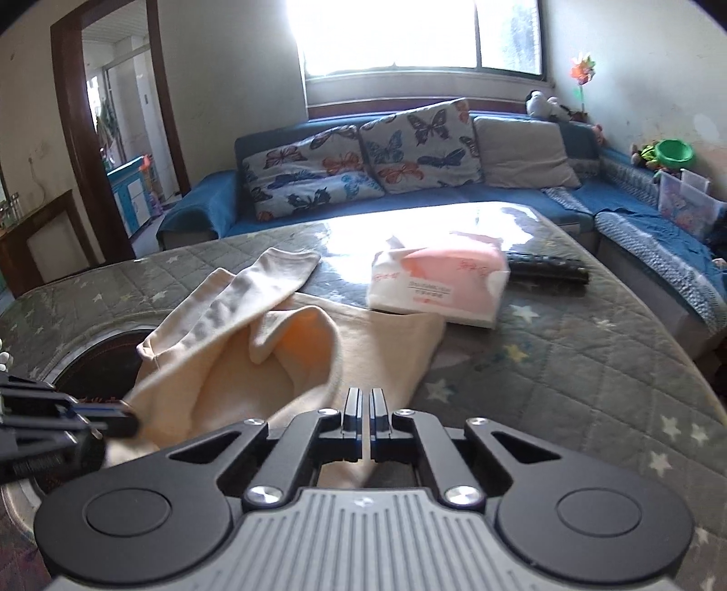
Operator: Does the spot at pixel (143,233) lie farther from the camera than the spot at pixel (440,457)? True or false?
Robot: True.
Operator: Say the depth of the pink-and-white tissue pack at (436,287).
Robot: Approx. 0.289 metres.
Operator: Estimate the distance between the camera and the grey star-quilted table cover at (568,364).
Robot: Approx. 0.247 metres.
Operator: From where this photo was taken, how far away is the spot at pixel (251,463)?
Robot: Approx. 0.074 metres.
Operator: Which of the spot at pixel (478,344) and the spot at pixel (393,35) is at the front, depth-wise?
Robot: The spot at pixel (478,344).
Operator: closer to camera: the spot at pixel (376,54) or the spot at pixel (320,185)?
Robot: The spot at pixel (320,185).
